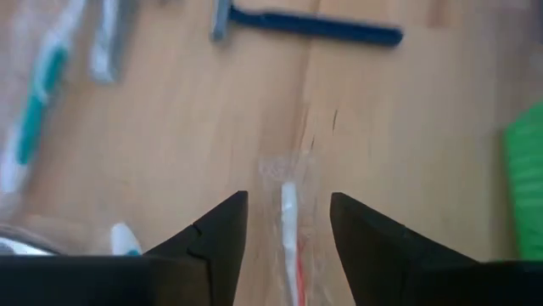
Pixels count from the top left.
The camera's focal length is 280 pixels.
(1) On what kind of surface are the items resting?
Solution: The items are resting on a light brown surface that appears to be wood.
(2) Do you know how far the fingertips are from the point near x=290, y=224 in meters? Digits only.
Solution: 0.040
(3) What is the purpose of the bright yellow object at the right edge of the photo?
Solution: That object is green, not yellow; its purpose is unclear.
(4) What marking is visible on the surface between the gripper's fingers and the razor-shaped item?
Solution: Short, thin dark lines.
